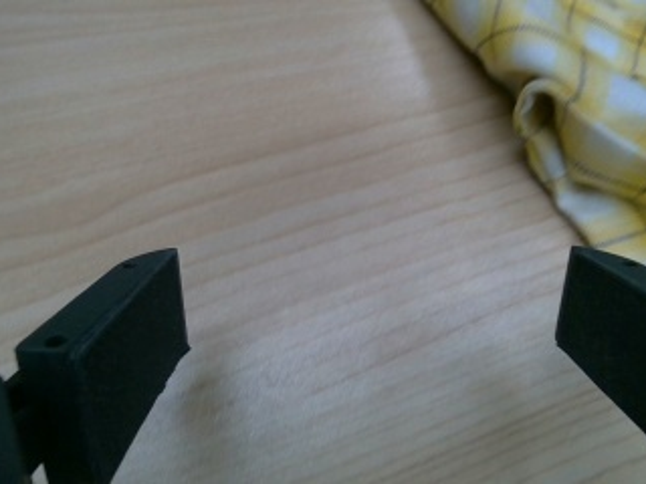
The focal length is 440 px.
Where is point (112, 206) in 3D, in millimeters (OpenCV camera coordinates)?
(-65, -11, 134)

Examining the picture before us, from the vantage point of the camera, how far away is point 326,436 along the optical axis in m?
0.104

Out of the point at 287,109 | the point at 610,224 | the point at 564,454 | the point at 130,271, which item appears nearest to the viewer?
the point at 130,271

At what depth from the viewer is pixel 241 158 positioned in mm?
144

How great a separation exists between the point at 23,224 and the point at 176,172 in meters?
0.047

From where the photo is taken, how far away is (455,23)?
162mm

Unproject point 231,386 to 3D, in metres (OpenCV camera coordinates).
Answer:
(-0.023, 0.036, 0.109)

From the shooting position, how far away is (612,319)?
0.075m

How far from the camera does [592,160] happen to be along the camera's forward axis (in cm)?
12.2

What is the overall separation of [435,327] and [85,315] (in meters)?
0.085

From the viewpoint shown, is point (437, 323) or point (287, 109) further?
point (287, 109)

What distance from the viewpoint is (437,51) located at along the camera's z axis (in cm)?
17.3

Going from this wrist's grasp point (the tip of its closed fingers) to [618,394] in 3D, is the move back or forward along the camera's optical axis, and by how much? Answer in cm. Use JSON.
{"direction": "back", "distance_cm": 3.8}

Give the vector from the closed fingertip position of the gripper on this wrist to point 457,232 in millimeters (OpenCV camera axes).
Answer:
(30, -10, 19)

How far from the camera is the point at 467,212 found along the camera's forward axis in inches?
5.35

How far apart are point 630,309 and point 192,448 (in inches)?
3.72

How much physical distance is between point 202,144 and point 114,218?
37mm

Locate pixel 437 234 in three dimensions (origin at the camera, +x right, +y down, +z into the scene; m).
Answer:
(0.034, -0.002, 0.132)

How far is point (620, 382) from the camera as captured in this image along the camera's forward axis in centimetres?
7.5

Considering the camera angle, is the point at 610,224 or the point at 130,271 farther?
the point at 610,224

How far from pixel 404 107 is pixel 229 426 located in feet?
0.388

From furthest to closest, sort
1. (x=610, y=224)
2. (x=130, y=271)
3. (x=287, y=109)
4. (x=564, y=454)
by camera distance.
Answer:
(x=287, y=109), (x=610, y=224), (x=564, y=454), (x=130, y=271)

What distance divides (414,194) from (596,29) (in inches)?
4.23

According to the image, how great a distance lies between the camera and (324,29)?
0.178 m

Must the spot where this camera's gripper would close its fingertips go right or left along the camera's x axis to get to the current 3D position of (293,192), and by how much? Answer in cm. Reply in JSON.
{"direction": "left", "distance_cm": 1.9}

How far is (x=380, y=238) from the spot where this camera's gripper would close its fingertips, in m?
0.020

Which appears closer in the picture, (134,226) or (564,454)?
(564,454)
